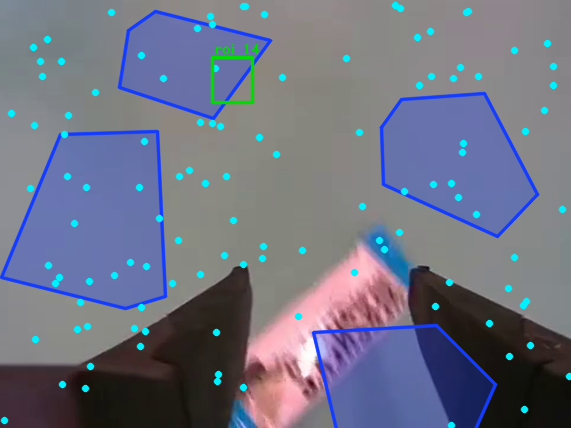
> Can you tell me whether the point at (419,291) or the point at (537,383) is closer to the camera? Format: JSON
{"value": "point at (537,383)"}
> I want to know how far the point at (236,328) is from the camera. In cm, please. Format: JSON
{"value_cm": 8.7}
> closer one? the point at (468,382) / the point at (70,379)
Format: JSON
{"value": "point at (70,379)"}
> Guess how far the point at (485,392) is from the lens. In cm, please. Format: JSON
{"value_cm": 6.9}
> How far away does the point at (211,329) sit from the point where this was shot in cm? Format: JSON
{"value_cm": 7.2}
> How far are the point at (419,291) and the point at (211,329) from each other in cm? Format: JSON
{"value_cm": 5.5}
